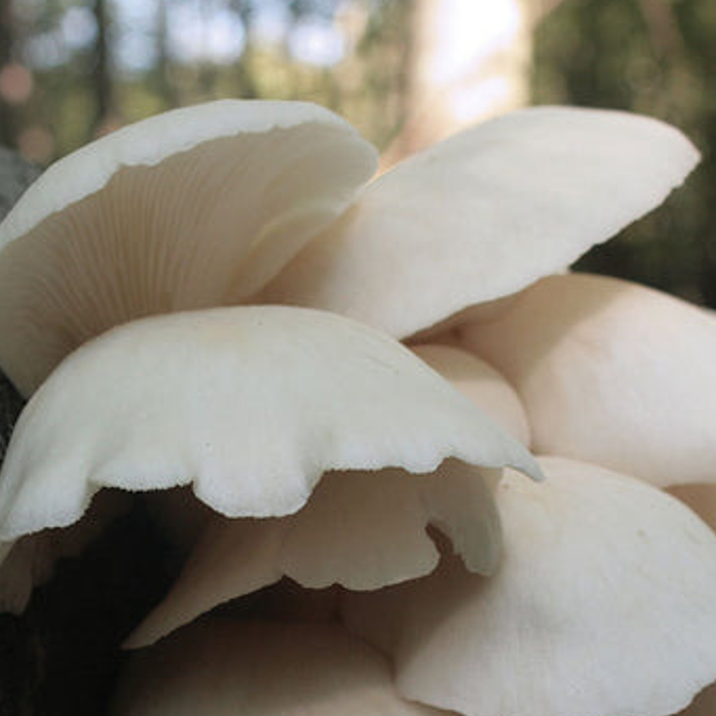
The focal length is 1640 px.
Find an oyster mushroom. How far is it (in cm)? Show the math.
Location: (219, 425)
Endpoints: (1, 475), (441, 378)
Size in the image = √((441 - 1)² + (475 - 378)²) = 451 px
Real size ≈ 7.0 cm
Distance from the camera = focal length × real size / size in the image = 1640 × 7.0 / 451 = 25.5 cm
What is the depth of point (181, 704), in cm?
29.1
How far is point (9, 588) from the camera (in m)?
0.270
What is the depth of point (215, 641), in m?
0.304
